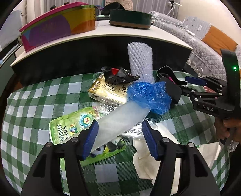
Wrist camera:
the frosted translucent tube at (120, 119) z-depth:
13.4cm
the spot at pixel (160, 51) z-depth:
19.8cm
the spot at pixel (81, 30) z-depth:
15.9cm
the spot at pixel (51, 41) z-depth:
14.9cm
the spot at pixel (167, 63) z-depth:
23.2cm
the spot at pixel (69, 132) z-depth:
12.9cm
